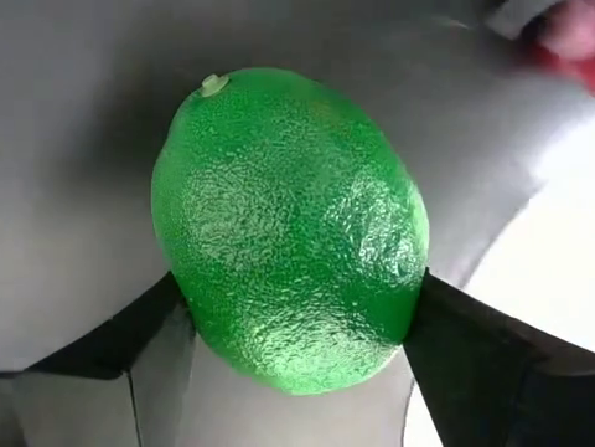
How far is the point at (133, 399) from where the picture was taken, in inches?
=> It's roughly 2.5 inches from the lens.
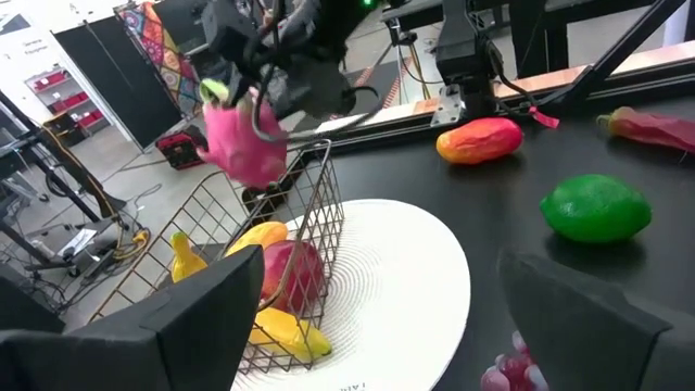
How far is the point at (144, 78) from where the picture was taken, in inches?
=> It's roughly 165.0 inches from the lens.
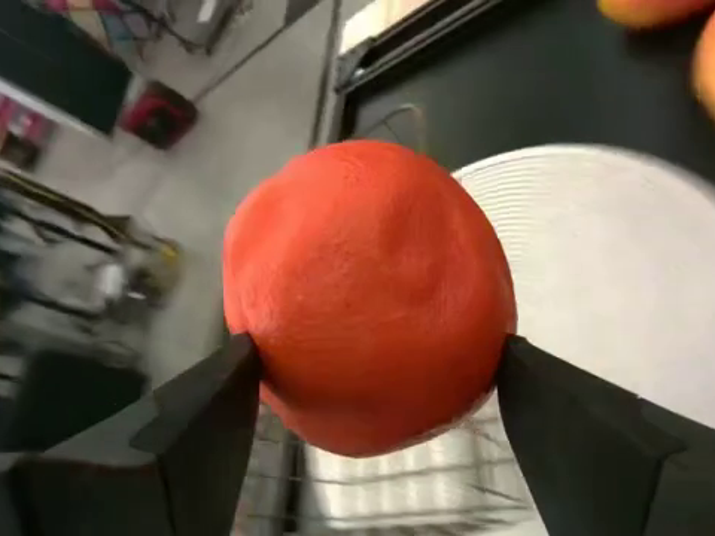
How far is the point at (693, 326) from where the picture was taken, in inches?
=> It's roughly 11.1 inches from the lens.
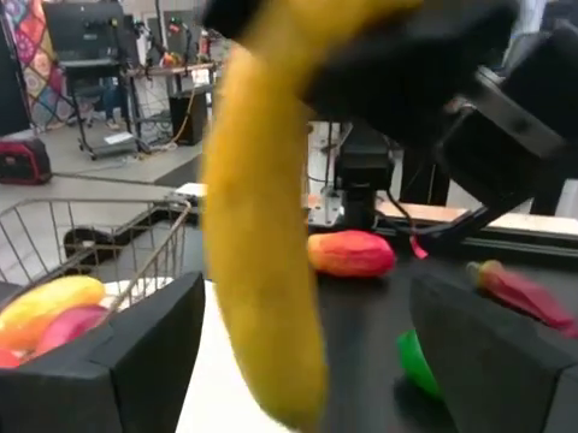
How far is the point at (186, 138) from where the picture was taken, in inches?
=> It's roughly 167.8 inches from the lens.
